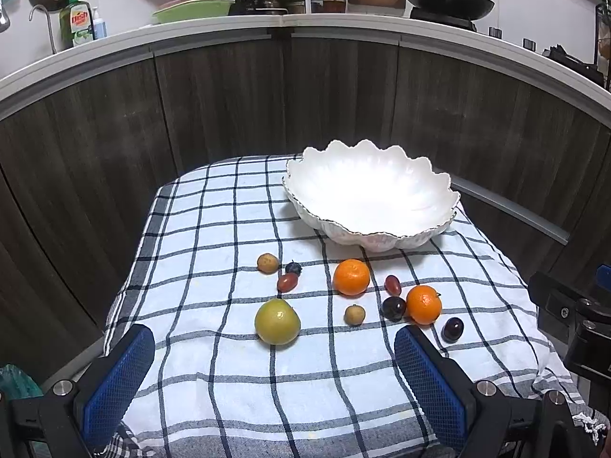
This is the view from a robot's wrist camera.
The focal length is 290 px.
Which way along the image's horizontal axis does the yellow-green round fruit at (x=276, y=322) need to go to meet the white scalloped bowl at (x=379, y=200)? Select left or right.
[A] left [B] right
B
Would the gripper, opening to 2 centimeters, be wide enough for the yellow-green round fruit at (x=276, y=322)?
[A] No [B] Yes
A
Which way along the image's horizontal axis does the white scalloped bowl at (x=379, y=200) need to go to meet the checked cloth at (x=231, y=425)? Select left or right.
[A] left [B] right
A
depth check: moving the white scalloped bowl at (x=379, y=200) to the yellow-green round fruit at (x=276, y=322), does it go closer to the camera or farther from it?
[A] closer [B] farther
A
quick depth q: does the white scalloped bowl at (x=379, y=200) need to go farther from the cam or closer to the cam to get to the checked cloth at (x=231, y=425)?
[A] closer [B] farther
A
